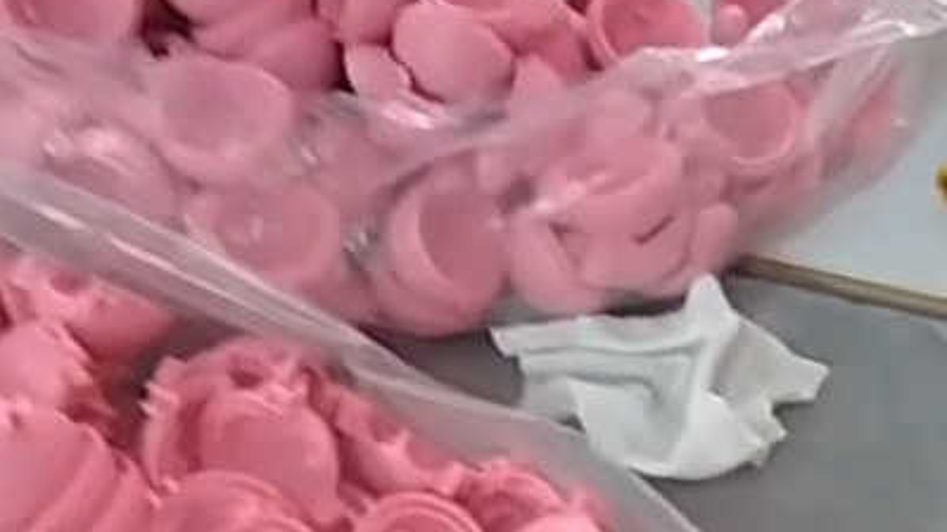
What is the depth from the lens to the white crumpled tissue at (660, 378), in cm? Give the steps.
Opposite edges: (493, 332), (828, 374)
True size across the view ≈ 7.9 cm
Size in the image = sqrt((828 - 493)^2 + (374 - 332)^2) = 338 px
Focal length ≈ 1330 px
Distance = focal length * true size / size in the image = 1330 * 7.9 / 338 = 31.1 cm
